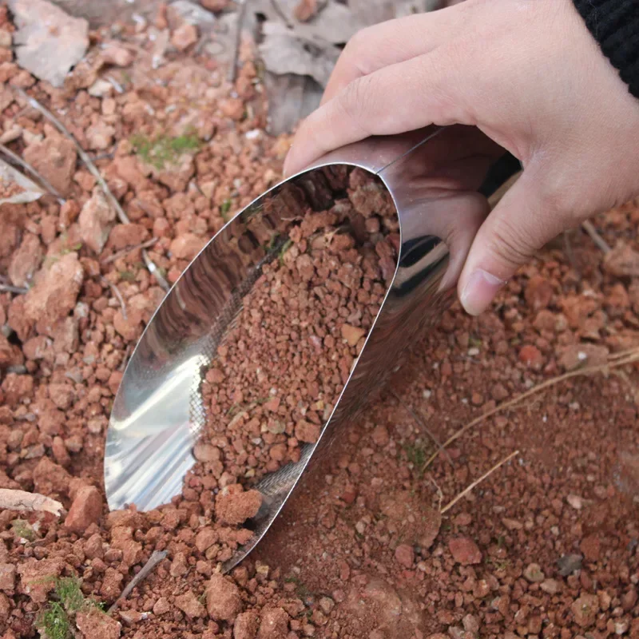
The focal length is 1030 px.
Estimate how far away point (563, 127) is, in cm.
31.8
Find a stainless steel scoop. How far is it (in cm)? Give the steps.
Location: (232, 270)
Edge pixels: (105, 478), (485, 139)
Apparent size = √((485 − 105)² + (478 − 139)²) = 509 px
Physical size ≈ 18.7 cm
Depth = focal length × physical size / apparent size = 1030 × 18.7 / 509 = 37.8 cm
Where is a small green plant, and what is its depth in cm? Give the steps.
Location: (164, 148)
Edge pixels: (135, 150), (200, 144)
Apparent size = √((200 − 135)² + (150 − 144)²) = 65 px
Physical size ≈ 2.9 cm
Depth = focal length × physical size / apparent size = 1030 × 2.9 / 65 = 46.0 cm
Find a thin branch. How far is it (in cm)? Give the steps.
Location: (97, 176)
Edge pixels: (18, 87), (168, 287)
Apparent size = √((168 − 18)² + (287 − 87)²) = 250 px
Physical size ≈ 10.6 cm
Depth = focal length × physical size / apparent size = 1030 × 10.6 / 250 = 43.7 cm
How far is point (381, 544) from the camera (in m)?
0.36
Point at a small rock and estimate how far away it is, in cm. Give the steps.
Location: (54, 291)
Edge pixels: (33, 321), (77, 254)
Apparent size = √((77 − 33)² + (321 − 254)²) = 80 px
Physical size ≈ 3.1 cm
Depth = focal length × physical size / apparent size = 1030 × 3.1 / 80 = 39.9 cm
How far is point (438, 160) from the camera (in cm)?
35.6
